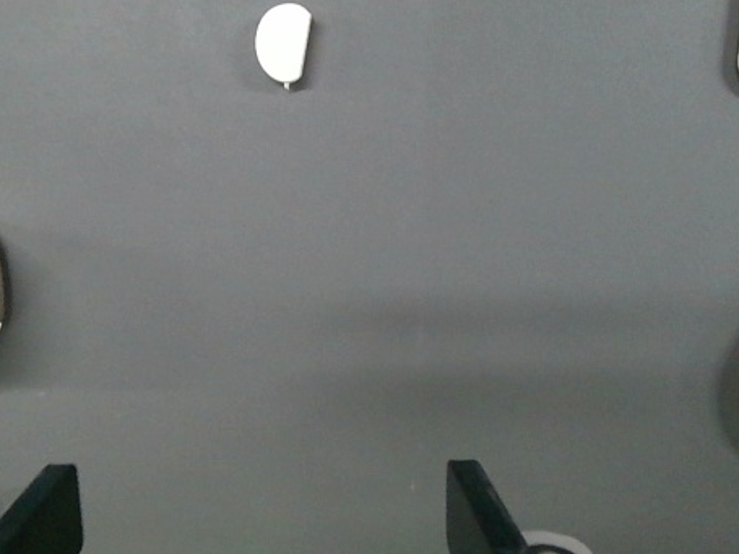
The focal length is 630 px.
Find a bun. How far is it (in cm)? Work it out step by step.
Position in the image: (281, 41)
Endpoints: (276, 80), (287, 3)
Apparent size = sqrt((287 - 276)**2 + (80 - 3)**2) = 78 px
Real size ~ 6.5 cm
Depth = focal length * real size / apparent size = 630 * 6.5 / 78 = 52.5 cm
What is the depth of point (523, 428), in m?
0.626
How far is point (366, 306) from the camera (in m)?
0.604
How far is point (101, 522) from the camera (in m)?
0.662
